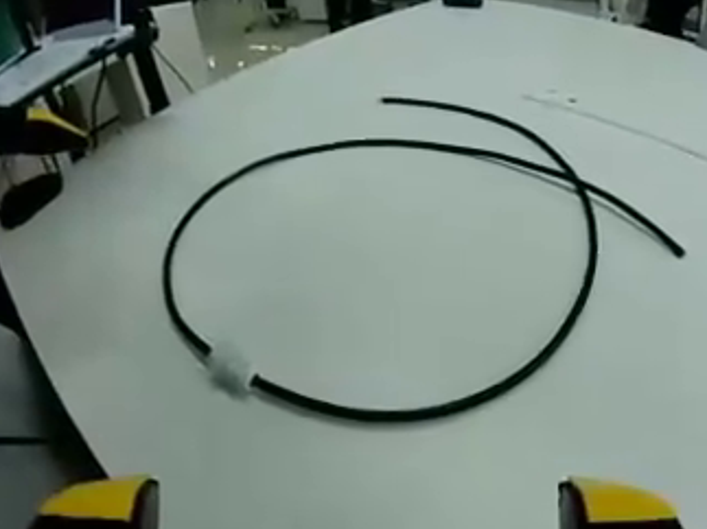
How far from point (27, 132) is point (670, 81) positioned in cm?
80.5

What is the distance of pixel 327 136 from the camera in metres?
0.488

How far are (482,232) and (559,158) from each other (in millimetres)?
138

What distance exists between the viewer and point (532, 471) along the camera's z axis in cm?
20.2

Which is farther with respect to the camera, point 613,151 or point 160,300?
point 613,151

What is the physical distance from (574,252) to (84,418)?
36.2 cm

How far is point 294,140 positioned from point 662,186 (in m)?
0.382

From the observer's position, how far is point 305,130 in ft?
1.667

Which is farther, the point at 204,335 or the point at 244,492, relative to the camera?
the point at 204,335

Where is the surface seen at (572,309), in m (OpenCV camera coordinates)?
(0.139, 0.028, 0.270)

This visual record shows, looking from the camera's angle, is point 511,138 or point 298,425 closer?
point 298,425

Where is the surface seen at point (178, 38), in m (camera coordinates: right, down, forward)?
(-0.788, -1.023, 1.796)

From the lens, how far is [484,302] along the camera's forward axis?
0.289 m

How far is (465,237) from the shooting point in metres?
0.338

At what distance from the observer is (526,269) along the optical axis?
0.306m

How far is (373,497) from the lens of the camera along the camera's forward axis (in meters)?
0.206

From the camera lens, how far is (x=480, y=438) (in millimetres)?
221

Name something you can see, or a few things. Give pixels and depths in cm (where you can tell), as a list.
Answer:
- cable [592, 269]
- gland [235, 368]: 25.5 cm
